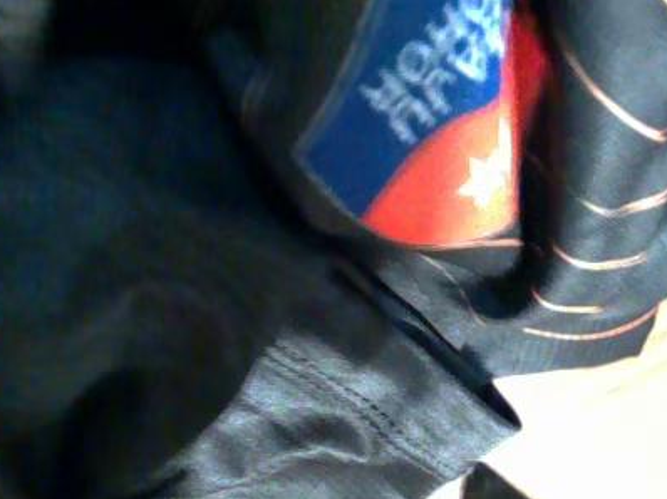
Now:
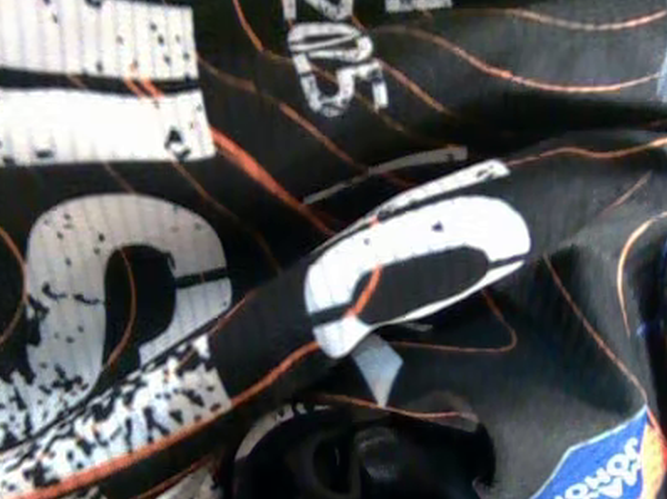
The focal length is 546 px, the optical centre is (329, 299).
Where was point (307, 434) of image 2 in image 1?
moved
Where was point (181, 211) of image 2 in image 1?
out of view
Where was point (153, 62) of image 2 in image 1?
out of view
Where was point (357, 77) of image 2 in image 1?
out of view
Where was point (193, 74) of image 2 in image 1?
out of view
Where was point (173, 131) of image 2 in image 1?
out of view
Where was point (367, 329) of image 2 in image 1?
out of view
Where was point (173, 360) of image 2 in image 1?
out of view
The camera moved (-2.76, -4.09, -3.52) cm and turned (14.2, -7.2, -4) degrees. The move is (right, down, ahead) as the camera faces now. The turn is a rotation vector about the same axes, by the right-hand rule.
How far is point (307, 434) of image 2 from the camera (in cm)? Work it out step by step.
Match in image 1: it moved, so can't triangulate
Depth by eye ≈ 8.2 cm
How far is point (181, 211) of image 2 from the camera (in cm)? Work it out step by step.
Match in image 1: out of view, so can't triangulate
Depth by eye ≈ 8.0 cm
